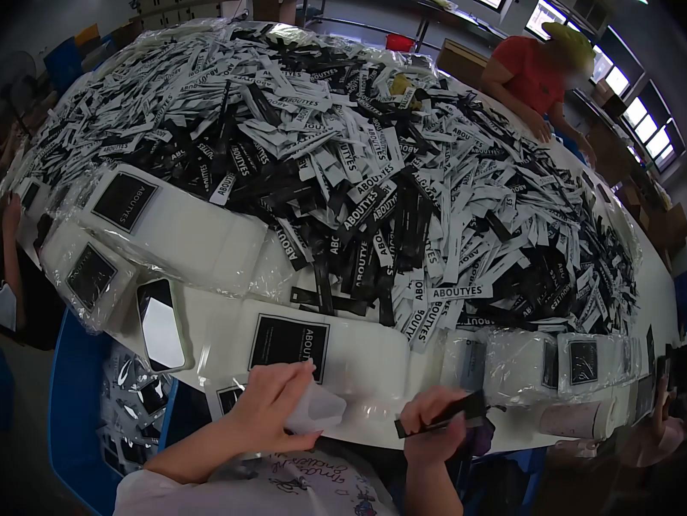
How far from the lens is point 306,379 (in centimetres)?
23.2

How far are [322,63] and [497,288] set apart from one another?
26.80 inches

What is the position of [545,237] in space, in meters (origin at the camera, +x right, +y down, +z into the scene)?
(0.387, -0.039, 0.395)

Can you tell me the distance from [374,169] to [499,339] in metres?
0.35

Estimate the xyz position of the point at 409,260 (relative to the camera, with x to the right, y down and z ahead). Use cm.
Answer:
(10.6, 0.5, 41.8)

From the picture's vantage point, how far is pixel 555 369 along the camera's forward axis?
0.33 metres

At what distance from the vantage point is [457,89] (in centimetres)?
69.2

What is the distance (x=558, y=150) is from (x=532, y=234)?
774mm

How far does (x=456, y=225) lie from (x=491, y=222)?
0.244 ft

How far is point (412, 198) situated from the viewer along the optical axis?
1.456ft

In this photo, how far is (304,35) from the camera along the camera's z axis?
2.283ft

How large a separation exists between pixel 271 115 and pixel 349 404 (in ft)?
1.65

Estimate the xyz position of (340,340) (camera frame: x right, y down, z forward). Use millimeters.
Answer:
(-3, 114, 352)

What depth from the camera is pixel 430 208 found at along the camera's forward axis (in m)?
0.43

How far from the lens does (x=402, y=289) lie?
16.59 inches

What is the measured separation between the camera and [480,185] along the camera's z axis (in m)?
0.44

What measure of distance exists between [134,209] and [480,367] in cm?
58.2

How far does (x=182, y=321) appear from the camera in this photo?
35.3 centimetres
